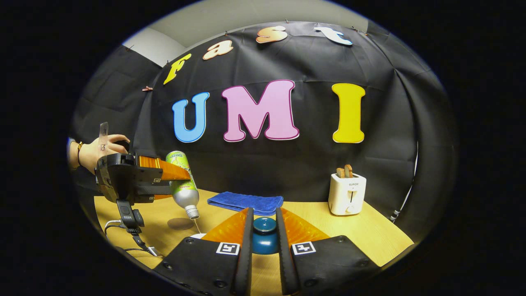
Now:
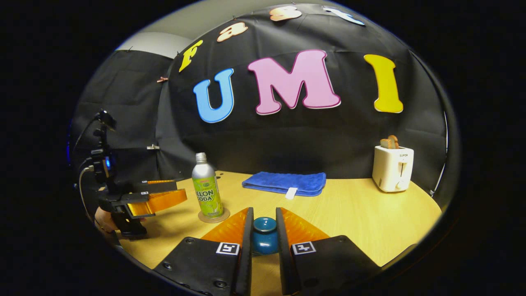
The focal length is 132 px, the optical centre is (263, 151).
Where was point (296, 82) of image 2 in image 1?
[261, 113]
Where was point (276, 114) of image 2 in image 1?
[241, 142]
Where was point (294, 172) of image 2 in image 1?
[255, 194]
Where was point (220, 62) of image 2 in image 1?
[201, 82]
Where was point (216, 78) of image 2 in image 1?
[193, 99]
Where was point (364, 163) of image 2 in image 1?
[321, 188]
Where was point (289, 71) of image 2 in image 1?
[257, 102]
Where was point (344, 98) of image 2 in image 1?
[304, 130]
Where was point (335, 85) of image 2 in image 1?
[297, 118]
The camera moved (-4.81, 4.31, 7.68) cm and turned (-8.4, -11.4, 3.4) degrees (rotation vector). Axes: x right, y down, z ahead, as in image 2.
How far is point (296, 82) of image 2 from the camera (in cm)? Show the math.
In image 1: (261, 113)
Lens distortion: too large to triangulate
Estimated depth ≈ 47.1 cm
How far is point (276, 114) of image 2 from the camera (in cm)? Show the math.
In image 1: (241, 142)
Lens distortion: too large to triangulate
Estimated depth ≈ 56.5 cm
